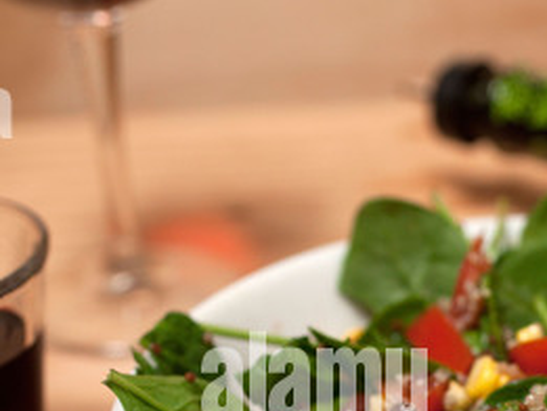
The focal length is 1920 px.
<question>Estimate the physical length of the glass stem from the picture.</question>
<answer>~0.10 metres.</answer>
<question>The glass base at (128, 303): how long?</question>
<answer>~0.07 metres.</answer>
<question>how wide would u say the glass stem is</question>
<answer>~0.01 metres.</answer>
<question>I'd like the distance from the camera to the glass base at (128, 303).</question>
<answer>~0.70 metres.</answer>
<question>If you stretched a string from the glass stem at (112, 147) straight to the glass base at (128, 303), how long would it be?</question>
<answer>~0.06 metres.</answer>
